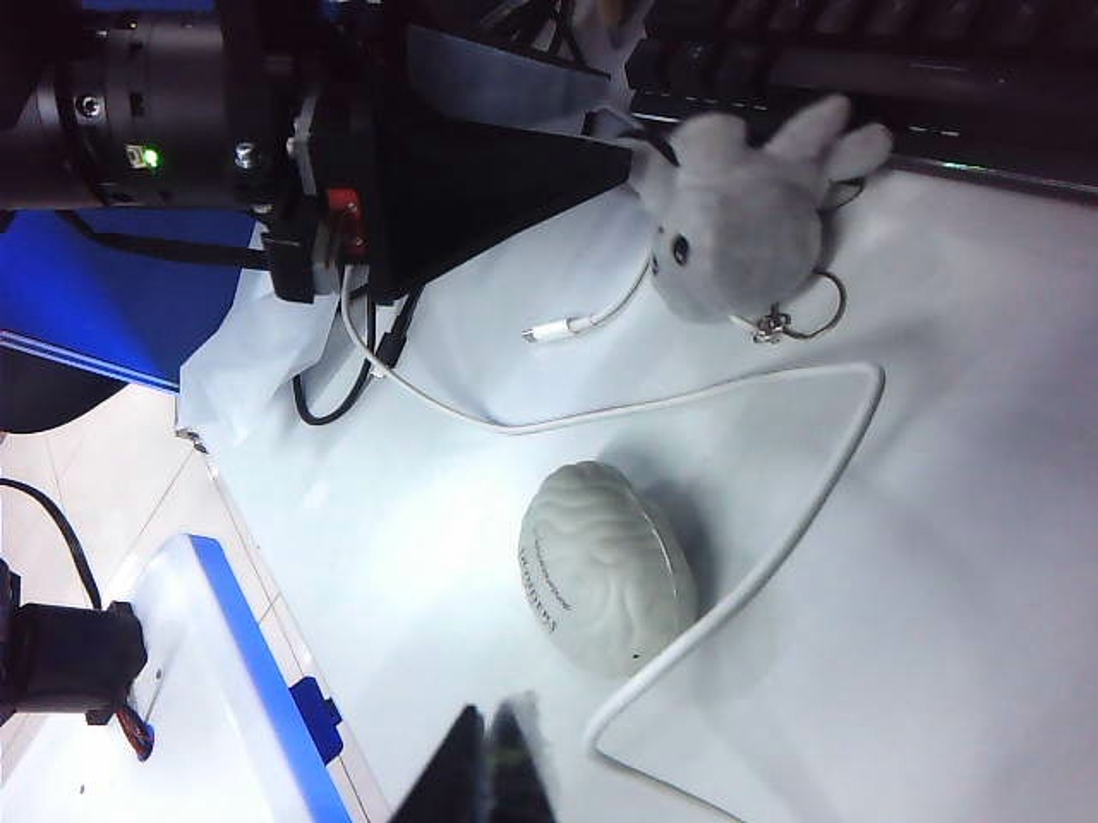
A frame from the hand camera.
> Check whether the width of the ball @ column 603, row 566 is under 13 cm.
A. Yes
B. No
A
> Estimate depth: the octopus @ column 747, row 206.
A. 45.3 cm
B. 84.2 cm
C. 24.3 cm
C
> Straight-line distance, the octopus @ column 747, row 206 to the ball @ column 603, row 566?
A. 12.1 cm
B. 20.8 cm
A
